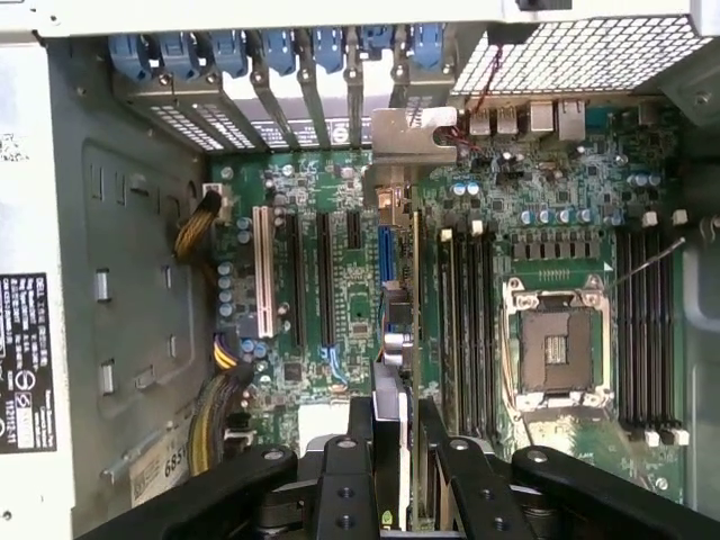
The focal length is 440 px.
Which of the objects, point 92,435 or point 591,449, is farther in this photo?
point 591,449

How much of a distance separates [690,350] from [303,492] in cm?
31.6

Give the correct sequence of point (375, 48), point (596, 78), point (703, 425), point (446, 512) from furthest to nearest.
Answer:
point (703, 425), point (596, 78), point (375, 48), point (446, 512)

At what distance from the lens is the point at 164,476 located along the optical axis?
232mm

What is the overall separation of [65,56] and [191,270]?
0.451 ft

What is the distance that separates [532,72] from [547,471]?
207 mm

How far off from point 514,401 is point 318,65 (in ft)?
0.797

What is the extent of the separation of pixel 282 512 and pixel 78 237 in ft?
0.441

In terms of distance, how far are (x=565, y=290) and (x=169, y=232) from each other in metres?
0.253

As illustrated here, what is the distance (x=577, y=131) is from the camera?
27.1cm

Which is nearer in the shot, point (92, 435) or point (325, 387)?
point (92, 435)

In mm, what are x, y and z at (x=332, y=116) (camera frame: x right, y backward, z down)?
(-14, -235, -84)

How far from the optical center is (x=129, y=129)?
0.681 ft

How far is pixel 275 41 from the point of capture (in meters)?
0.175

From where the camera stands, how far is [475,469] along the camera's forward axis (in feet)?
0.304

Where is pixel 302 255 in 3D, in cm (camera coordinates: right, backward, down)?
(-3.9, -30.0, -1.3)

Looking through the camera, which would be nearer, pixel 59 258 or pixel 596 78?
pixel 59 258

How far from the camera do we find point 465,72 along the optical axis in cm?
22.7

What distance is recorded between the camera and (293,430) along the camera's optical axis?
30.5 centimetres

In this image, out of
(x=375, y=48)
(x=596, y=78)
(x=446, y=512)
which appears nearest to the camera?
(x=446, y=512)

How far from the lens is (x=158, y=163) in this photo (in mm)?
237

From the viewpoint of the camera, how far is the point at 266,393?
0.305 meters

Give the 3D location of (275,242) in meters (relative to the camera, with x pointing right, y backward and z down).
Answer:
(-0.057, -0.301, -0.022)
